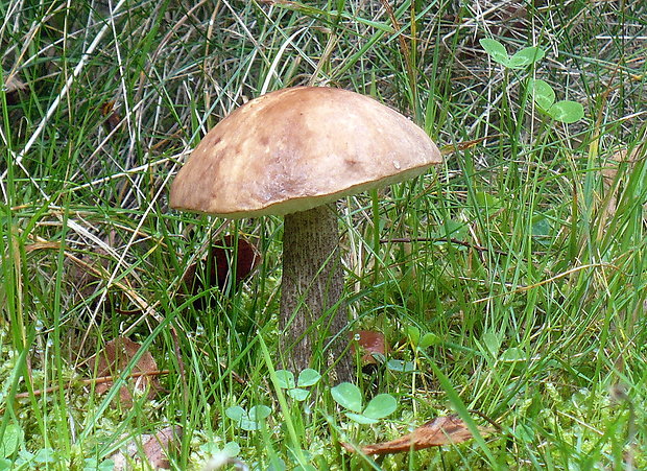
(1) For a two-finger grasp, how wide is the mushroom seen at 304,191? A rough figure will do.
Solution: 4 inches
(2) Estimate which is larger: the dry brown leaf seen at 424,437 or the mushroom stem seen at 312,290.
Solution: The mushroom stem
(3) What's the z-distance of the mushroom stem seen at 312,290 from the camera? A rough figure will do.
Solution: 19 inches
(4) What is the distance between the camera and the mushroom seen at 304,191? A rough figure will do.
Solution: 16 inches
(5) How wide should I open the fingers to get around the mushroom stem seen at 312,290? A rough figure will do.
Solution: 1 inch
